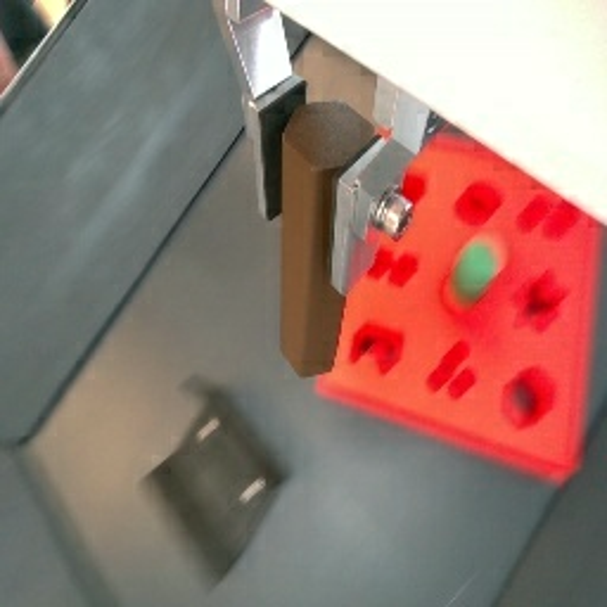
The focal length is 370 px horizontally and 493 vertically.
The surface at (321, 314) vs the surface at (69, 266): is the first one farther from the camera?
no

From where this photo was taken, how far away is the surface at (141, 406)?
46.8 cm

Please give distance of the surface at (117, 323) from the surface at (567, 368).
51.9 cm

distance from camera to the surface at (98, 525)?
44.8 cm

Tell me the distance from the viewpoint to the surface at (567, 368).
33.3 cm

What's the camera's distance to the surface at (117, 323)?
50.1 cm

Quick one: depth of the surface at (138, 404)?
46.9 cm

